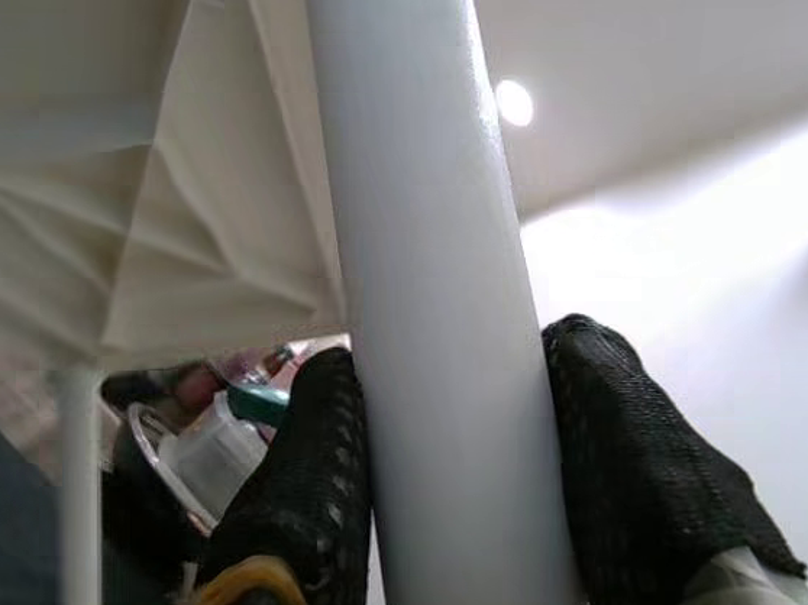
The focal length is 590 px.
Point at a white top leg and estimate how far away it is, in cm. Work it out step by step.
Pixel: (430, 377)
Endpoints: (356, 359), (540, 335)
Apparent span = sqrt((540 - 356)^2 + (359 - 335)^2) = 186 px
Actual span: about 2.7 cm
Depth = focal length * actual span / apparent span = 590 * 2.7 / 186 = 8.6 cm
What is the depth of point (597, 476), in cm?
6.7
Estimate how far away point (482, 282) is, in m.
0.082
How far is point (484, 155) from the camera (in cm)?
8.8
